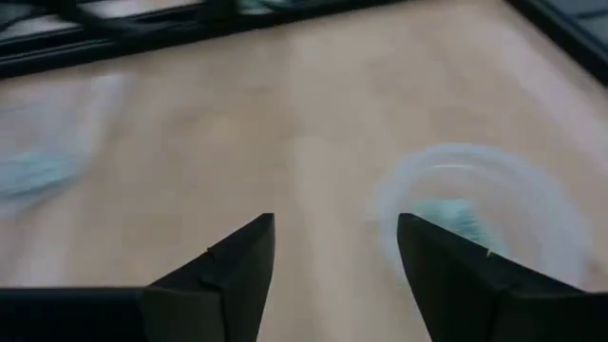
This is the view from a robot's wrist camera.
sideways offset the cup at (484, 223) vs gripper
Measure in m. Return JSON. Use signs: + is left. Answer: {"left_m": -0.11}
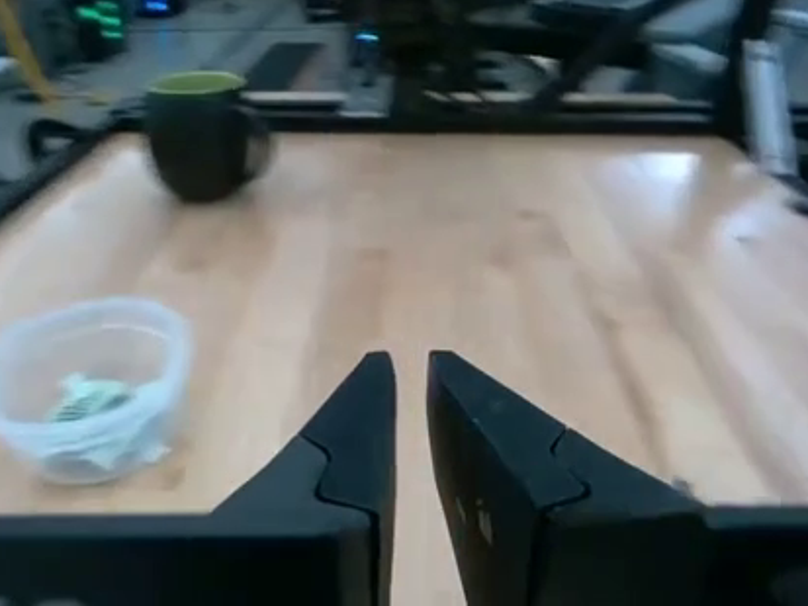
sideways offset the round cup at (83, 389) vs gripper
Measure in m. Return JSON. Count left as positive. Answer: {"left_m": 0.16}
